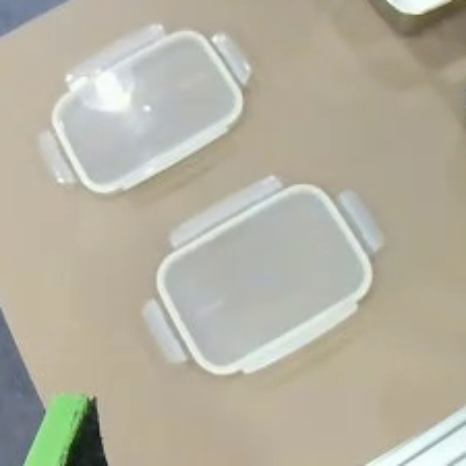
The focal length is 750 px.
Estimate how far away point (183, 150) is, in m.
0.74
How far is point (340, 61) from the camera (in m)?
0.78
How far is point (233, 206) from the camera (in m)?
0.73
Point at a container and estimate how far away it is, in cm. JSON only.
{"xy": [268, 270], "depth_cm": 71.0}
